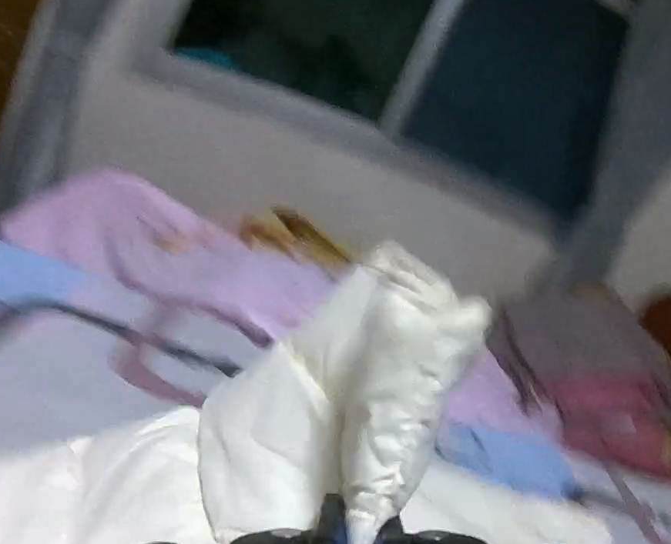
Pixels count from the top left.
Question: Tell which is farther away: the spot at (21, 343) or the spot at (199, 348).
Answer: the spot at (199, 348)

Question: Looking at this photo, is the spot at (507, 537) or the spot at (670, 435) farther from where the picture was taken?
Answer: the spot at (670, 435)

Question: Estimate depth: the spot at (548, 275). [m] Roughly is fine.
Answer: roughly 1.9 m

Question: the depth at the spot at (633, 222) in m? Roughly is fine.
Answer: roughly 1.9 m

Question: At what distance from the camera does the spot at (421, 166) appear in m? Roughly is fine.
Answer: roughly 1.9 m

